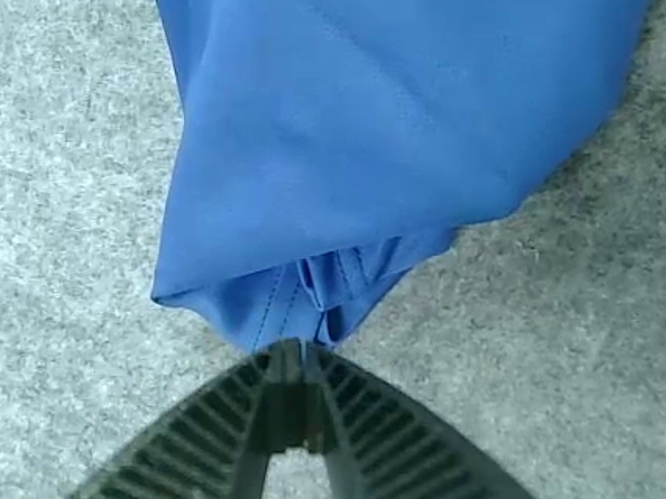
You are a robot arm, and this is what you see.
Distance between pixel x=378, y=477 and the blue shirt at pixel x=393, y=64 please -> 107 millimetres
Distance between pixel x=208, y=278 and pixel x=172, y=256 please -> 13 millimetres
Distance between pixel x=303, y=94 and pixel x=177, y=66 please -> 62 millimetres
